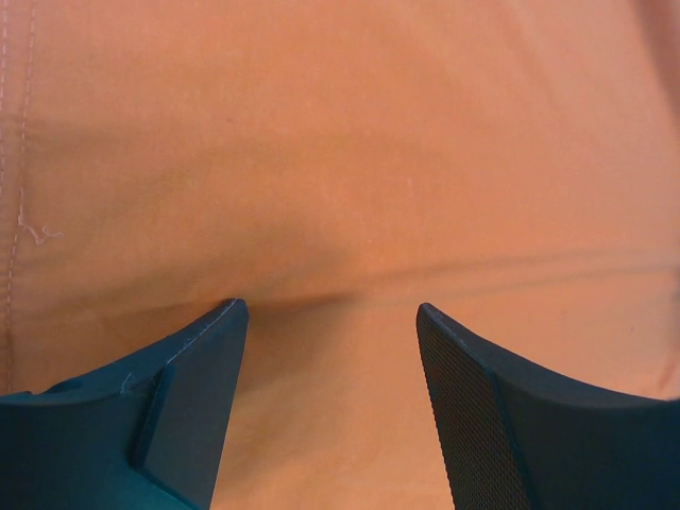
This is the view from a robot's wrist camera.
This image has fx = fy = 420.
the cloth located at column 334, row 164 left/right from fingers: 0.2 cm to the right
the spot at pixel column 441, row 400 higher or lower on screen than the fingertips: lower
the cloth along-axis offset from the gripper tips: 5.3 cm
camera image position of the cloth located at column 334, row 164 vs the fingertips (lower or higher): higher
